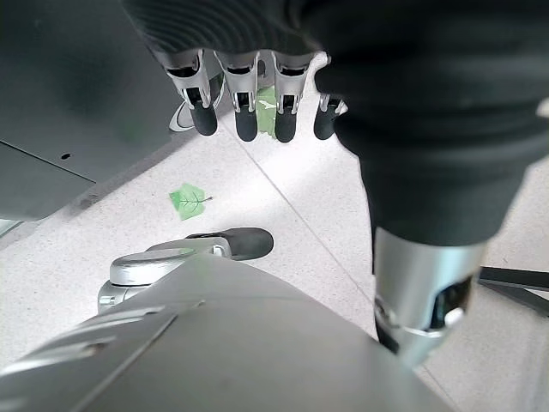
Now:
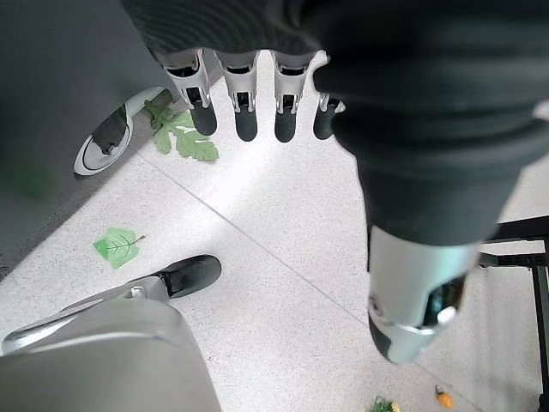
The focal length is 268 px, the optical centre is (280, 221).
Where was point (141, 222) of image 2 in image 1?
[211, 184]
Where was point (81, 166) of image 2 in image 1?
[175, 123]
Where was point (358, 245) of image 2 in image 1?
hidden
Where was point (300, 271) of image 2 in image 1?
[346, 268]
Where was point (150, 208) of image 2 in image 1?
[222, 173]
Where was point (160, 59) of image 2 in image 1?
on the gripper
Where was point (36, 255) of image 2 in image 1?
[121, 192]
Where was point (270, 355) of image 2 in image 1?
hidden
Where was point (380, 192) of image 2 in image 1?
on the gripper
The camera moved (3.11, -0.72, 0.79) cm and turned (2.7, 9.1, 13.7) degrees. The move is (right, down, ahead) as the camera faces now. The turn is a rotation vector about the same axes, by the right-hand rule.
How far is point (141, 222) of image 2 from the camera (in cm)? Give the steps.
Match in image 1: (211, 184)
Lens distortion: small
With the camera's turn undone = (211, 184) rotated by (-2.7, -9.1, -13.7) degrees = (158, 218)
Shift in x = 158 − 141 = 17 px
Pixels from centre = 158 − 280 = -122 px
Depth = (focal length × move right − pixels from centre × move ahead) ÷ shift = (268 × 3.11 − (-122) × 0.79) ÷ 17 = (833.48 − (-96.38)) ÷ 17 = 929.86 ÷ 17 = 54.7 cm
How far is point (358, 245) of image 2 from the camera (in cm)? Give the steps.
Match in image 1: hidden, so can't triangulate
Depth ≈ 69.7 cm
